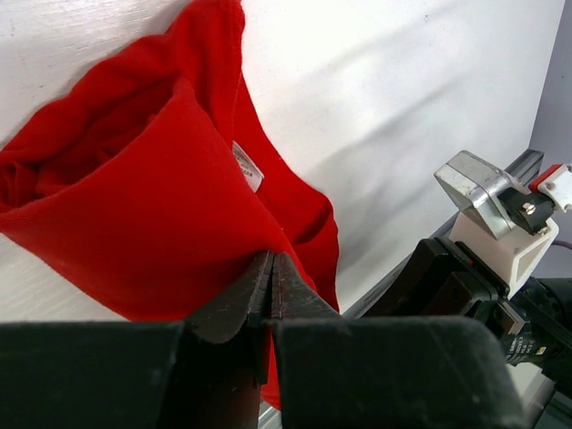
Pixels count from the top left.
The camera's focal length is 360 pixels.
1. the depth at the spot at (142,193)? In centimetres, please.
12.6 centimetres
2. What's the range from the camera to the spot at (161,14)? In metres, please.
0.152 metres
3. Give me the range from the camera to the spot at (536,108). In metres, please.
0.492 metres
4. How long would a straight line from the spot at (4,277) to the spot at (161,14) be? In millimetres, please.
130 millimetres
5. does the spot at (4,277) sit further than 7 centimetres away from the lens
yes
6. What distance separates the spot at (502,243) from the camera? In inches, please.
7.7 inches
